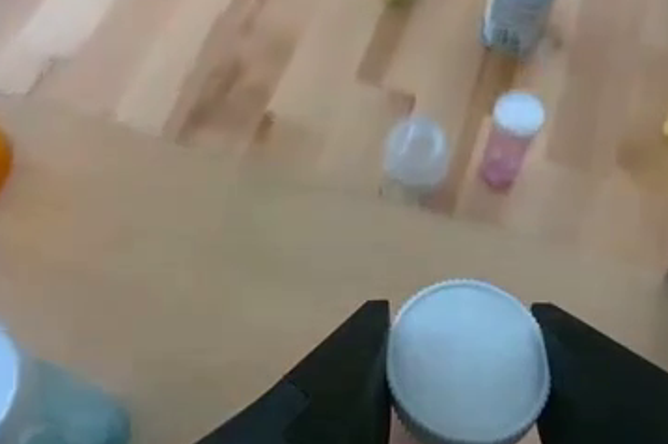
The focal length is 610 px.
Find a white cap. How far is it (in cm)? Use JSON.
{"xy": [465, 364], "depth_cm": 8.7}
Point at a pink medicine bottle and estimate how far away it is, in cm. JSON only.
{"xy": [519, 114], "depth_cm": 30.9}
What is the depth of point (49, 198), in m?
0.186
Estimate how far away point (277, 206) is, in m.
0.189
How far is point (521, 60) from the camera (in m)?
0.403
